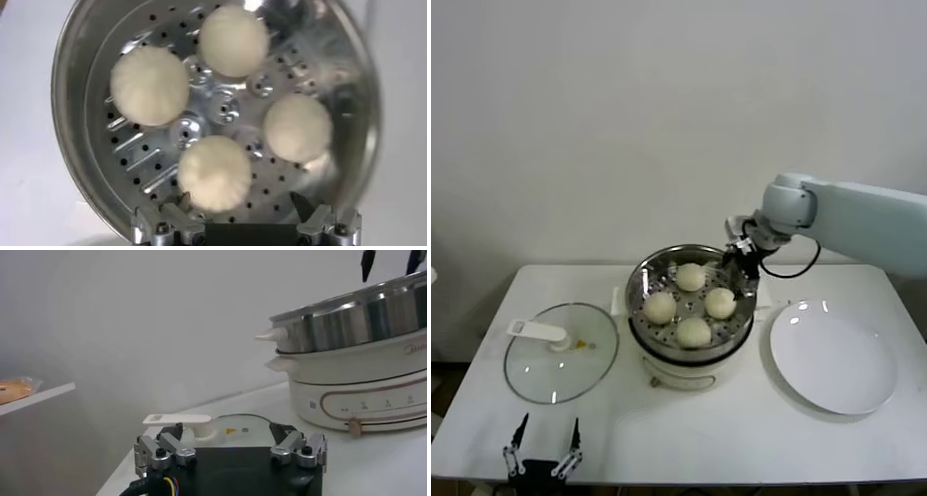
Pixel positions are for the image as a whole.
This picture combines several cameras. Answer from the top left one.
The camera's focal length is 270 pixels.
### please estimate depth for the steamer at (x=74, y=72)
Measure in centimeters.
22.8

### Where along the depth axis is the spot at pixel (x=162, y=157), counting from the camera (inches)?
11.1

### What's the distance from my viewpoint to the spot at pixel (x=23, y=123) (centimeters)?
39.0

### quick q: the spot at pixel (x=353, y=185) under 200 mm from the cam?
No

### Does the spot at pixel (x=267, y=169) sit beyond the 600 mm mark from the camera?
No

